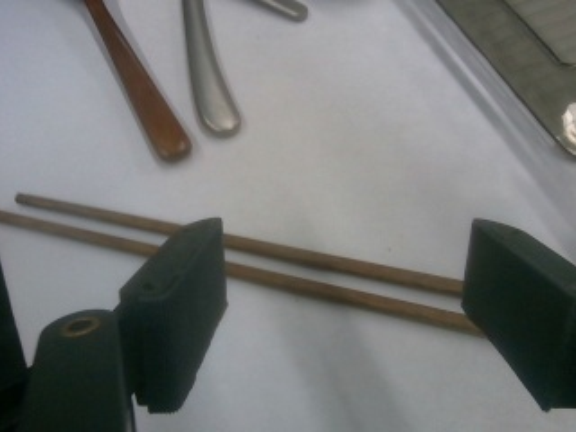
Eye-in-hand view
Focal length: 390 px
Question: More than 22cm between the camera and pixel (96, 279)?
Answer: no

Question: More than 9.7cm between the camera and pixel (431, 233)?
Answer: yes

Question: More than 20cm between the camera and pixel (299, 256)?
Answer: no

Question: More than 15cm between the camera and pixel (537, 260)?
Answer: no

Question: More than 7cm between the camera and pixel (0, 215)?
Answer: yes

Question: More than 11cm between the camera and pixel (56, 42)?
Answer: yes

